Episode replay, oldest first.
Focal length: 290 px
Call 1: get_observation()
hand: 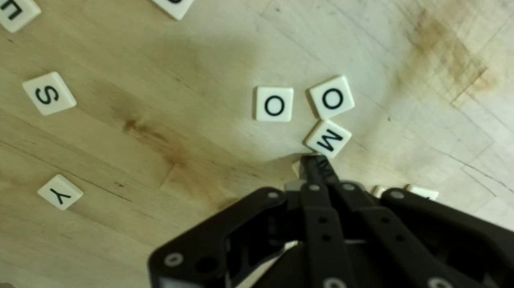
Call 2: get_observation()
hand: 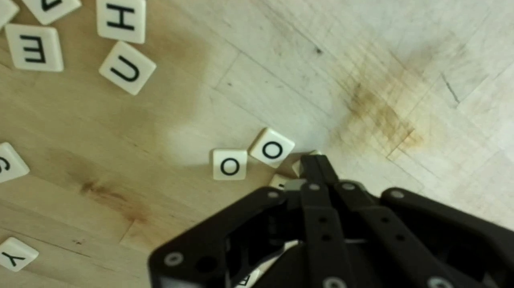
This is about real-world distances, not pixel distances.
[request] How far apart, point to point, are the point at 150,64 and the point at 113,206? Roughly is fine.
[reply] About 9 cm.
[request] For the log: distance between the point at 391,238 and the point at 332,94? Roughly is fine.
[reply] About 9 cm.
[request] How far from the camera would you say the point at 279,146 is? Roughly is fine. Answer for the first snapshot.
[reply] About 17 cm.
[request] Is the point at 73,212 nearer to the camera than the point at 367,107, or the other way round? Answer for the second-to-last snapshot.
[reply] The point at 367,107.
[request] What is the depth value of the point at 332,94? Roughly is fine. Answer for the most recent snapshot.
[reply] About 16 cm.
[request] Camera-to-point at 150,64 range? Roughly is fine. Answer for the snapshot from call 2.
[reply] About 14 cm.
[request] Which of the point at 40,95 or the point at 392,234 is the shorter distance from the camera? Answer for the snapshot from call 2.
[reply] The point at 392,234.
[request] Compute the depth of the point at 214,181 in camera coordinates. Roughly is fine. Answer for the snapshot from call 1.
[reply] About 18 cm.
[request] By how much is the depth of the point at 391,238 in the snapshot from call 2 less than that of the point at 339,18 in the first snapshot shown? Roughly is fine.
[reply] 5 cm.
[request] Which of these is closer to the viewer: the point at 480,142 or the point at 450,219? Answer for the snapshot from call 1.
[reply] The point at 450,219.
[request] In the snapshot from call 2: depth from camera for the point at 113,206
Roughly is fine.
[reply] About 17 cm.
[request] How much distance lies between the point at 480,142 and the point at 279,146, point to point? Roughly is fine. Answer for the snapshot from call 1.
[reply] About 12 cm.
